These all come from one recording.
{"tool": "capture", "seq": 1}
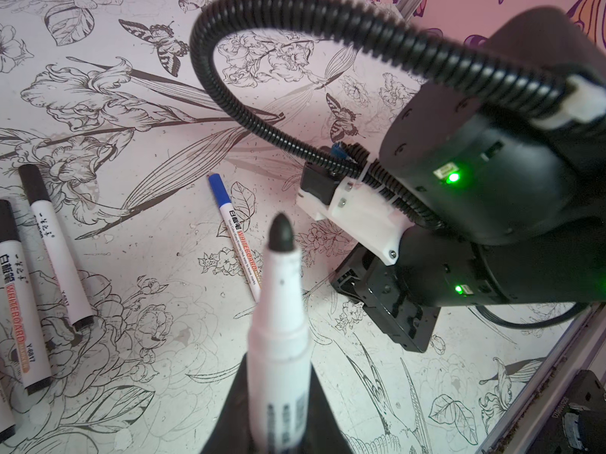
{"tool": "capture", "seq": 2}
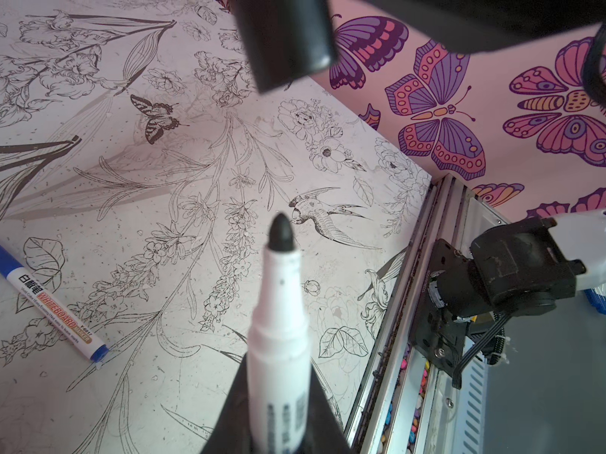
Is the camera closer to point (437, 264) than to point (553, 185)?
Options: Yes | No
Yes
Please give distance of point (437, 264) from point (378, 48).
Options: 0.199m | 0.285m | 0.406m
0.406m
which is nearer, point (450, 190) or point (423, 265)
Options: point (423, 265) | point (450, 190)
point (423, 265)
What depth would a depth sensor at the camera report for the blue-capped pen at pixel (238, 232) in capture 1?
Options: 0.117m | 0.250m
0.250m
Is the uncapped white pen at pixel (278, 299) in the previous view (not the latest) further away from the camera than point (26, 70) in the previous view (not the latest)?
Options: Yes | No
No
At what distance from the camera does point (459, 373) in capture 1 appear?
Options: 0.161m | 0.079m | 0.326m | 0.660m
0.326m
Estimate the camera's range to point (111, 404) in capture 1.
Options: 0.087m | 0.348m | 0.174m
0.174m
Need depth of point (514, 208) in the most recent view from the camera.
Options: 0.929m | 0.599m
0.599m
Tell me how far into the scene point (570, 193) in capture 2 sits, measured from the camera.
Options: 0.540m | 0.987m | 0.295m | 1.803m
0.540m
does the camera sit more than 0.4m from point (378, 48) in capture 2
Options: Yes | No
Yes
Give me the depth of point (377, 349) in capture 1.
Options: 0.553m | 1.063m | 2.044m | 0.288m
0.288m
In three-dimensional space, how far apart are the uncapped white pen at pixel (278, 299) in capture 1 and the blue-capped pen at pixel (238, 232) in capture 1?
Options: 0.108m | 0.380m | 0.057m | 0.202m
0.202m
